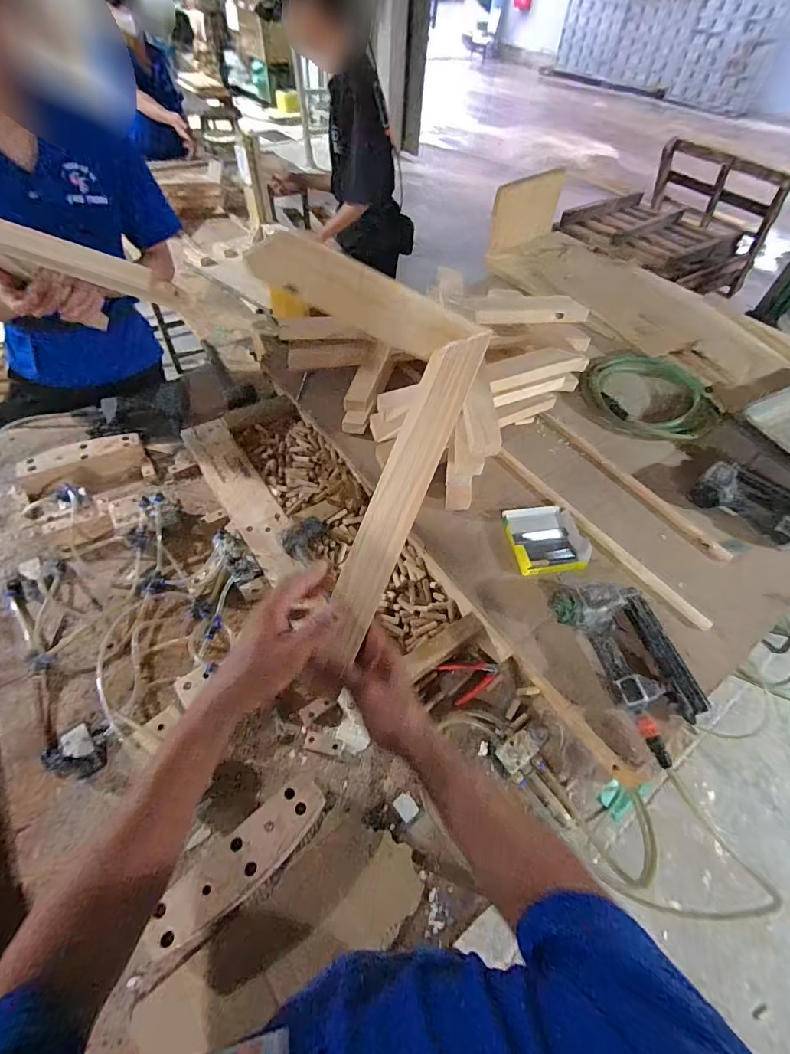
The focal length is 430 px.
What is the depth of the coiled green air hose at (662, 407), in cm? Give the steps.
Edges: (580, 387), (719, 409)
Physical size across the view ≈ 36.6 cm
Apparent size = √((719 - 580)² + (409 - 387)²) = 141 px
Distance from the camera = focal length × physical size / apparent size = 430 × 36.6 / 141 = 111.6 cm
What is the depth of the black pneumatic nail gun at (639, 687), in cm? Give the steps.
Edges: (551, 594), (671, 764)
Physical size across the view ≈ 33.1 cm
Apparent size = √((671 - 551)² + (764 - 594)²) = 208 px
Distance from the camera = focal length × physical size / apparent size = 430 × 33.1 / 208 = 68.4 cm
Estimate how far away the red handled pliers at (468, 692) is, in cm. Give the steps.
Edges: (454, 699), (497, 678)
Physical size across the view ≈ 8.9 cm
Apparent size = √((497 - 454)² + (699 - 678)²) = 48 px
Distance from the camera = focal length × physical size / apparent size = 430 × 8.9 / 48 = 79.7 cm
